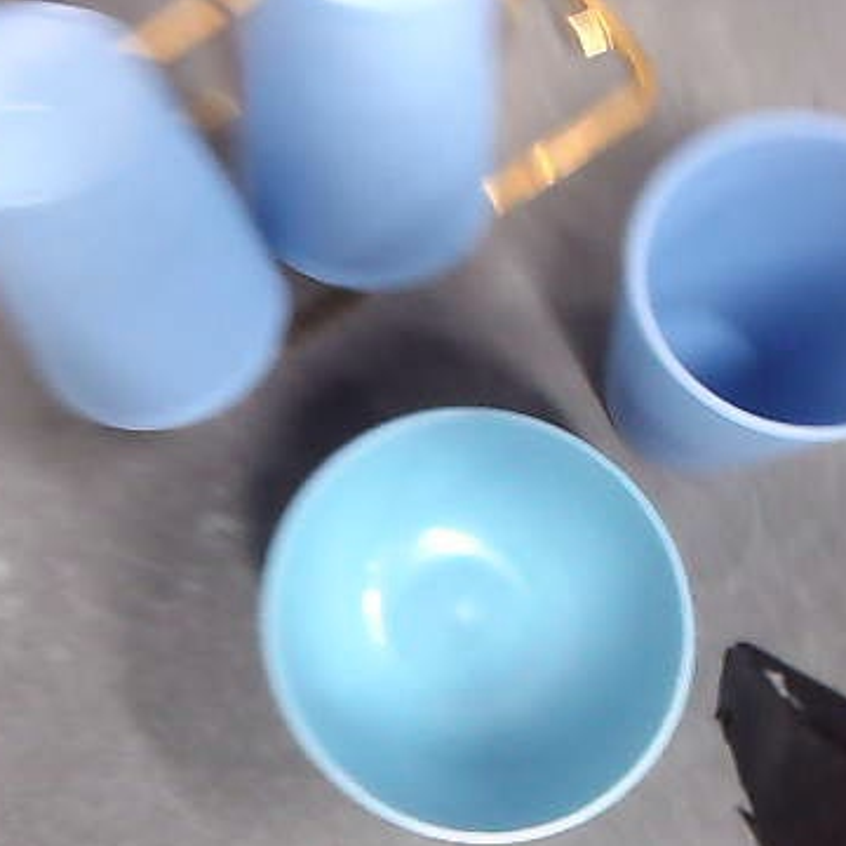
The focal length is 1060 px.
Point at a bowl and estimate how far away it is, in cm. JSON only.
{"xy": [475, 614], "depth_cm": 34.6}
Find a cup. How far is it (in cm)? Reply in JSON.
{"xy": [121, 254], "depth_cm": 26.6}
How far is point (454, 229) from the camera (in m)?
0.328
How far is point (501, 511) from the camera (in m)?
0.339
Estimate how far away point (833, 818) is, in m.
0.097
